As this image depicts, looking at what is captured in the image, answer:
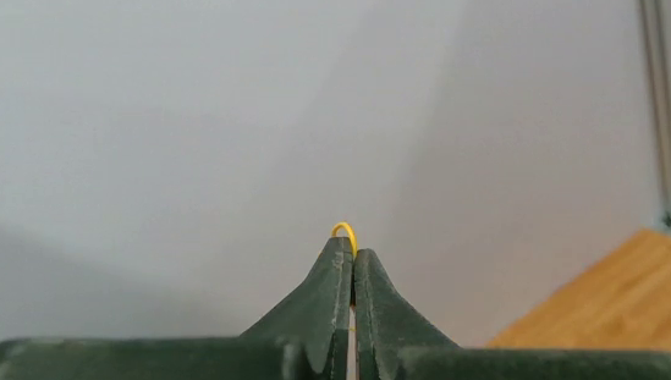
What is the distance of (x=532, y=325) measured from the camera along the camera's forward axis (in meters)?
0.955

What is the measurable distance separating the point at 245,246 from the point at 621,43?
2.372 ft

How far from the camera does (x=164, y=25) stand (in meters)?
0.614

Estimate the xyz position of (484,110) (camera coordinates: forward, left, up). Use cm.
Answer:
(82.1, -23.5, 12.5)

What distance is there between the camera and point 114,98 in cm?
61.7

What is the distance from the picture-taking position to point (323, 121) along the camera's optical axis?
72.1cm

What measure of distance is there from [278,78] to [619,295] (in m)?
0.724

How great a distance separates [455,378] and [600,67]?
99.3 cm

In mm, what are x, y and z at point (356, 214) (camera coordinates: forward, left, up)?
(783, -32, -36)

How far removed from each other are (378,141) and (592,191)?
1.552 feet

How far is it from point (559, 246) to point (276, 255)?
1.802 ft

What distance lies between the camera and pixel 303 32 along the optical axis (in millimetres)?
676

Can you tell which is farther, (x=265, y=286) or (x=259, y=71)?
(x=265, y=286)

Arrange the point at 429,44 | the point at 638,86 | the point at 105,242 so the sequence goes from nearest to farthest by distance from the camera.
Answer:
the point at 105,242 < the point at 429,44 < the point at 638,86

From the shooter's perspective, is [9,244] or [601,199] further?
[601,199]

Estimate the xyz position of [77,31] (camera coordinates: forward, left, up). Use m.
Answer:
(0.584, 0.281, 0.174)

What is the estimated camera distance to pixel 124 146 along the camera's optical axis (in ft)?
2.083

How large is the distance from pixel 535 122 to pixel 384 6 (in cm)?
34.2

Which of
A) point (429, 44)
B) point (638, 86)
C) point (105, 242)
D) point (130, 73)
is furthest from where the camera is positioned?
point (638, 86)

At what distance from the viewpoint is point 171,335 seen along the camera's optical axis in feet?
2.382

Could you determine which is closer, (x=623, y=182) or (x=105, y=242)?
(x=105, y=242)

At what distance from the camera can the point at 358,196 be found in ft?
2.549

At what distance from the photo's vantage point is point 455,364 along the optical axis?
0.034 m
